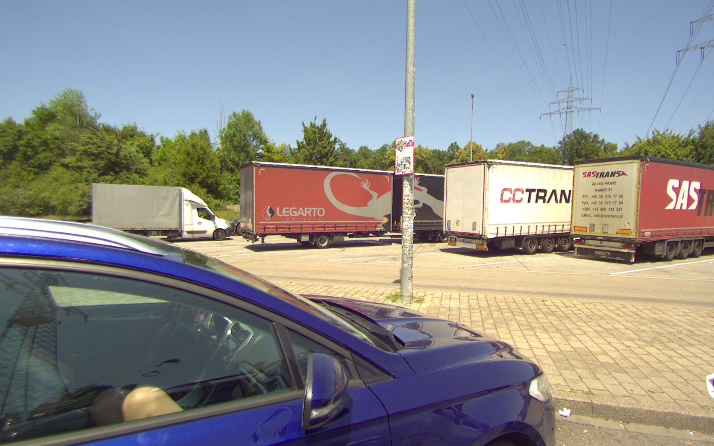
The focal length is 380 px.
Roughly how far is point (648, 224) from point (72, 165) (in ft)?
172

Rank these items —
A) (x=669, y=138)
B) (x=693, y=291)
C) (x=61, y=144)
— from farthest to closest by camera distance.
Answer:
(x=61, y=144) > (x=669, y=138) > (x=693, y=291)

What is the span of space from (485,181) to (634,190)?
210 inches

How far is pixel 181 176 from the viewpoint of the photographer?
119ft

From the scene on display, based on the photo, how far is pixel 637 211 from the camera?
14300 millimetres

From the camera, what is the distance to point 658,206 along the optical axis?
15.2 metres

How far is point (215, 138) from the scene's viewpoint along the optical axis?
4580 cm

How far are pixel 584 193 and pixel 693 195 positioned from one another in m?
5.48

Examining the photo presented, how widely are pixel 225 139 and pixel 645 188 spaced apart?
37388 millimetres

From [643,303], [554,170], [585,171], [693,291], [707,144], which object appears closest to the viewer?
[643,303]

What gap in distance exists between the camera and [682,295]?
26.6ft

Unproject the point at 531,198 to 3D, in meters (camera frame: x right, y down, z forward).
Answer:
(8.02, -1.09, 17.37)

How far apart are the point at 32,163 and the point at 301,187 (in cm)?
3664

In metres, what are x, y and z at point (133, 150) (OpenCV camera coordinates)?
(-23.33, -7.29, 39.60)

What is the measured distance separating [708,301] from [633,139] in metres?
38.8

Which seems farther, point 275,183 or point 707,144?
point 707,144

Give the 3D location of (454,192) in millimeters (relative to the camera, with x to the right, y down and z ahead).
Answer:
(4465, -1344, 17318)

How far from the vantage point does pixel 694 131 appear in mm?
37663

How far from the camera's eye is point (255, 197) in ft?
56.9

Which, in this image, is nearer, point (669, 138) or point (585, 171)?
point (585, 171)

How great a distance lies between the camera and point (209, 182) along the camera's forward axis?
37341 mm

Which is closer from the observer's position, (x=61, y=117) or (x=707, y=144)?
(x=707, y=144)

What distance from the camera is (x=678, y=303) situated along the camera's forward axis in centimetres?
705
